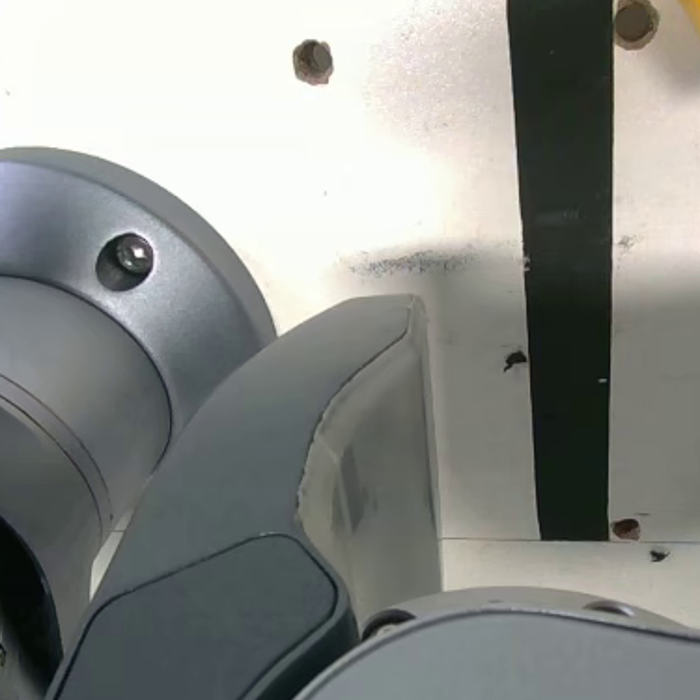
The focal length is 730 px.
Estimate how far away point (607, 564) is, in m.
0.221
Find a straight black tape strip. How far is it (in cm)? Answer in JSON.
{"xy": [560, 14], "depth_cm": 14.0}
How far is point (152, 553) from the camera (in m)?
0.077
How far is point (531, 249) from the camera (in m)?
0.168
